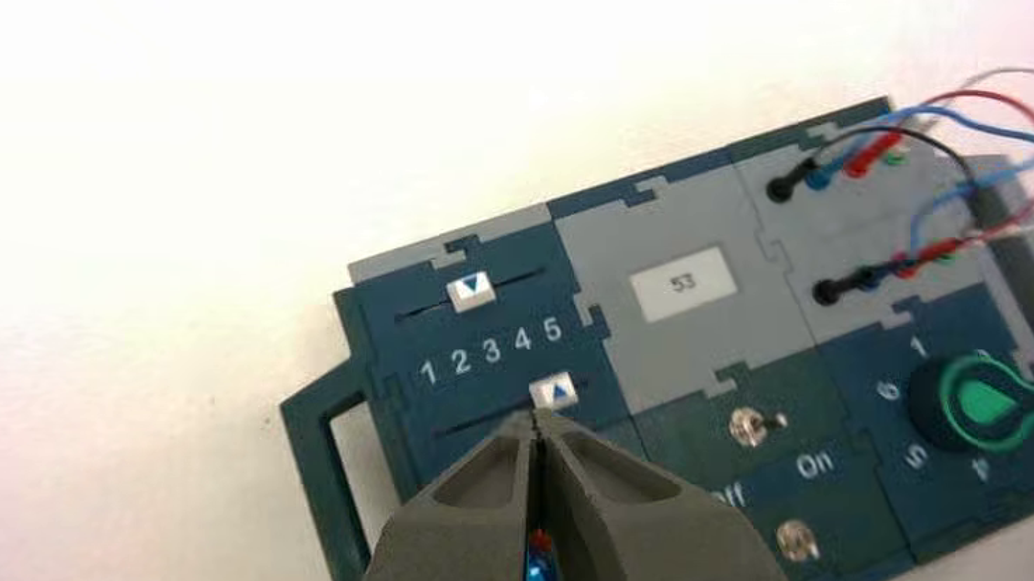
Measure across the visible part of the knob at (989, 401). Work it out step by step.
True span: about 4.2 cm
Endpoints: (988, 450), (991, 358)
Span in pixels = sqrt((991 - 988)^2 + (450 - 358)^2) = 92 px
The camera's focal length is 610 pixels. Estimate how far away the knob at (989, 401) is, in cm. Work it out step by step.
Depth = focal length * true span / span in pixels = 610 * 4.2 / 92 = 27.8 cm
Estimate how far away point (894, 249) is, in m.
0.30
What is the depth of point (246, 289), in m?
0.36
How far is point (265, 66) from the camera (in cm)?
39.7
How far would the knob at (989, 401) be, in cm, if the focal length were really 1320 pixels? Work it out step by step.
Depth = focal length * true span / span in pixels = 1320 * 4.2 / 92 = 60.3 cm
